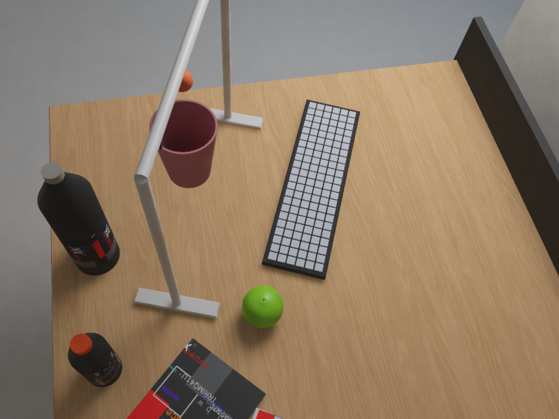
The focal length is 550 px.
<question>Any idea how far point (526, 259) is from the bottle at pixel (77, 220)?</question>
<answer>Approx. 88.8 cm.</answer>
<question>Any idea how far the keyboard at pixel (312, 190) is from the cup at pixel (186, 137)?</question>
<answer>Approx. 42.7 cm.</answer>
<question>Any idea how far point (347, 166) is from point (54, 69)?</question>
<answer>Approx. 157.4 cm.</answer>
<question>Any idea how far point (200, 313) is from point (151, 416)?</question>
<answer>Approx. 19.7 cm.</answer>
